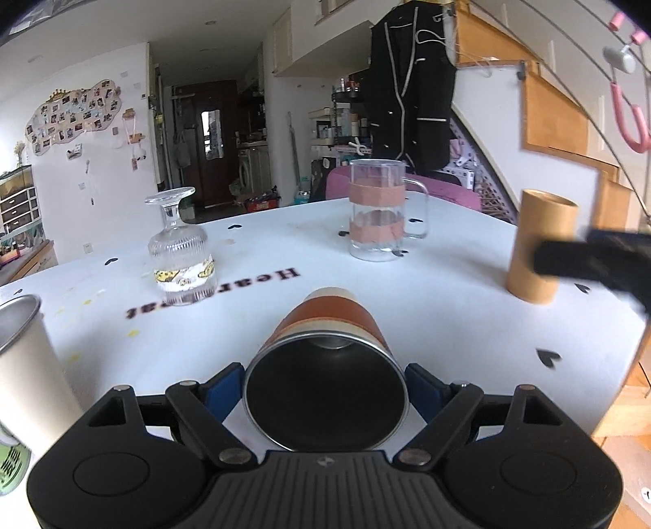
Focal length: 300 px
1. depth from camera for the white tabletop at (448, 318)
27.4 centimeters
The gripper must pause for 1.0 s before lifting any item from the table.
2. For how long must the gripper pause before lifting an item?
1.0 s
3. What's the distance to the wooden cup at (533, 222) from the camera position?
25.6 centimeters
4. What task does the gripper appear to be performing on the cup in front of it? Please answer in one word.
Grasping
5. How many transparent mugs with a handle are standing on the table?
One mug
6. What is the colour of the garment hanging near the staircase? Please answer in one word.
Black
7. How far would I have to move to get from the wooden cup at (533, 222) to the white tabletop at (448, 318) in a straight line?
14.0 centimeters
